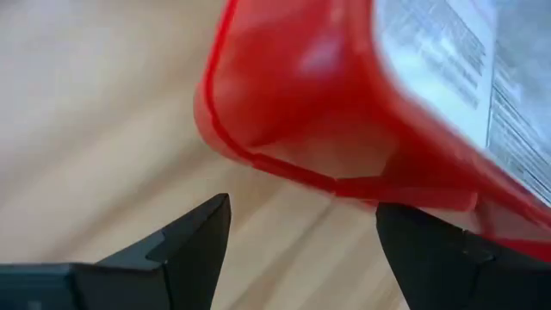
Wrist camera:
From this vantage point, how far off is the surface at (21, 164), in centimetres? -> Approximately 20.6 centimetres
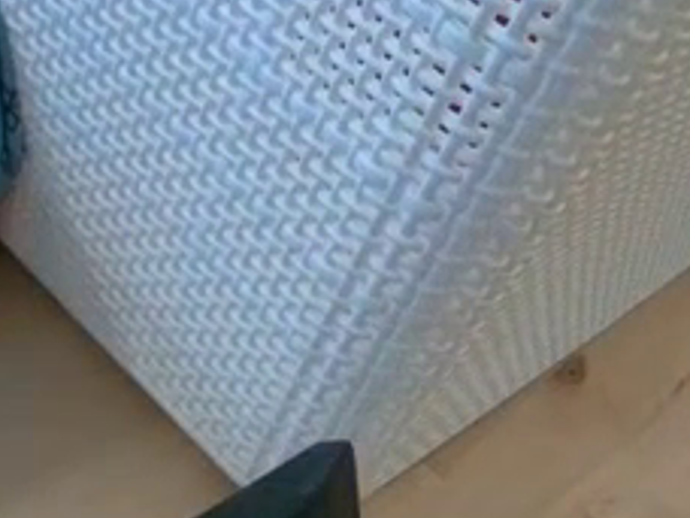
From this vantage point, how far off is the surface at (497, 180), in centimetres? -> Approximately 15.5 centimetres
